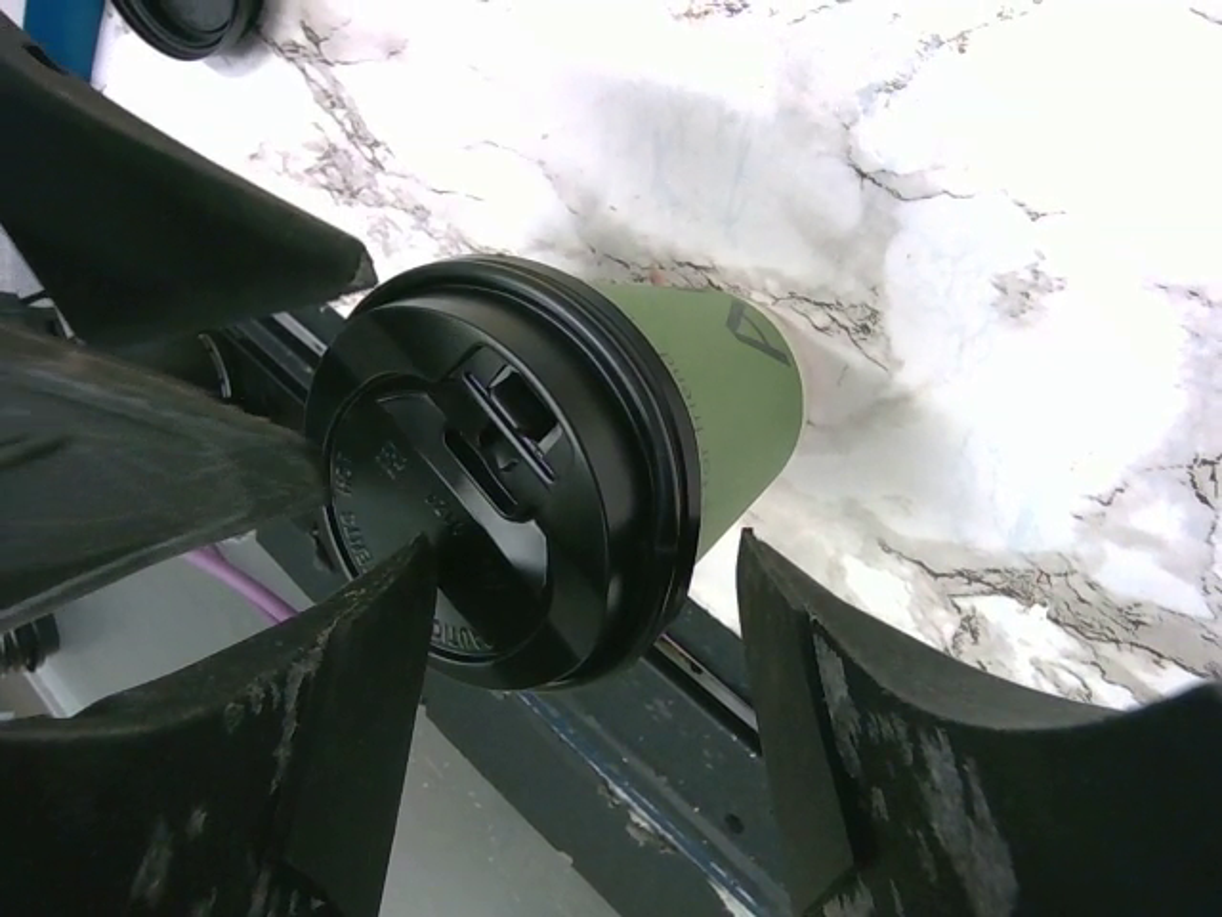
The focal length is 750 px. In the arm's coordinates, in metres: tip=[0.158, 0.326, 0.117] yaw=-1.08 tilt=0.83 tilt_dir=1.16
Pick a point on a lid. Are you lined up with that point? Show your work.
Lid: at (501, 497)
Spot straight below the gripper: (585, 561)
Error right in the picture ≈ -0.003 m
Error up in the picture ≈ 0.018 m
Picture right, in the arm's axes = (cos(yaw), sin(yaw)) = (cos(-1.08), sin(-1.08)) = (0.471, -0.882)
Picture up, in the arm's axes = (-sin(yaw), cos(yaw)) = (0.882, 0.471)
Move = error right × picture right + error up × picture up = -0.003 × (0.471, -0.882) + 0.018 × (0.882, 0.471) = (0.014, 0.011) m
Goal = tip + move = (0.158, 0.326) + (0.014, 0.011) = (0.172, 0.337) m
Distance to move = √(0.014² + 0.011²) = 0.018 m
Lined up (within 0.02 m)? 0.018 < 0.02, so yes
